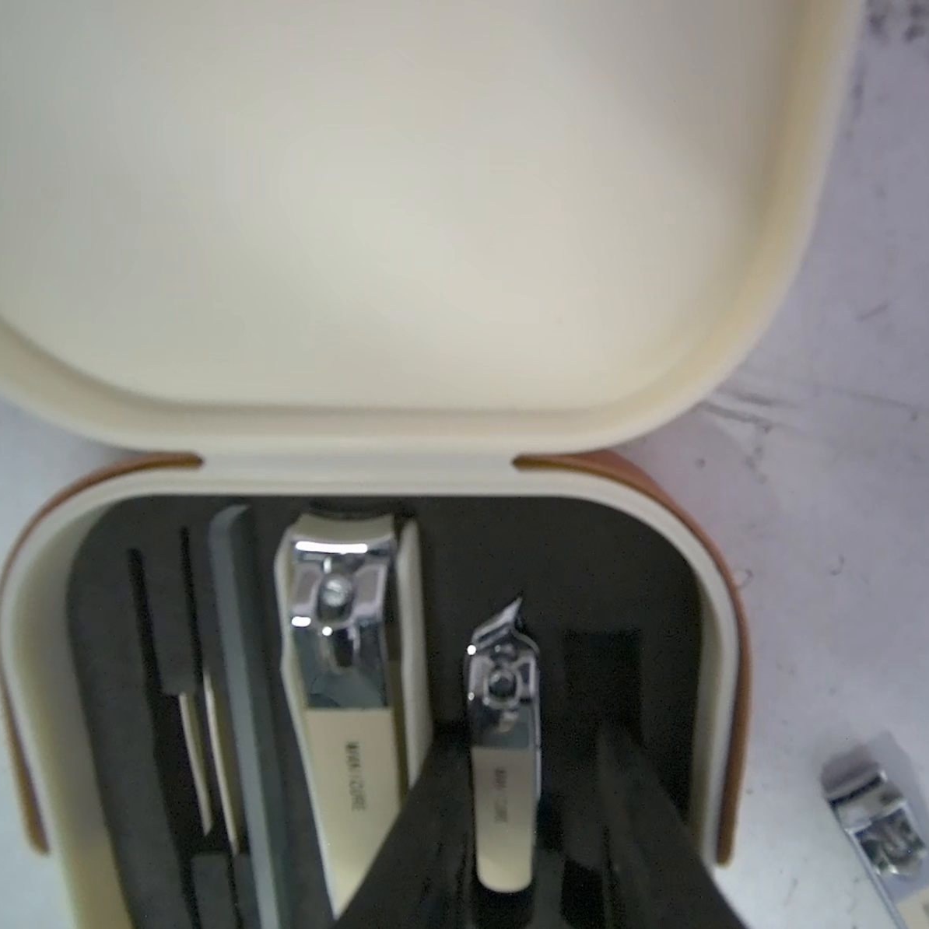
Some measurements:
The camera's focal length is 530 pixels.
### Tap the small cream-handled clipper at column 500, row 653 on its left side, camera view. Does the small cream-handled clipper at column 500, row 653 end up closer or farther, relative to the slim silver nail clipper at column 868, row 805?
closer

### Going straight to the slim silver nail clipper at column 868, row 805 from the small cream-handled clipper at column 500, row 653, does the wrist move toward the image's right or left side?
right

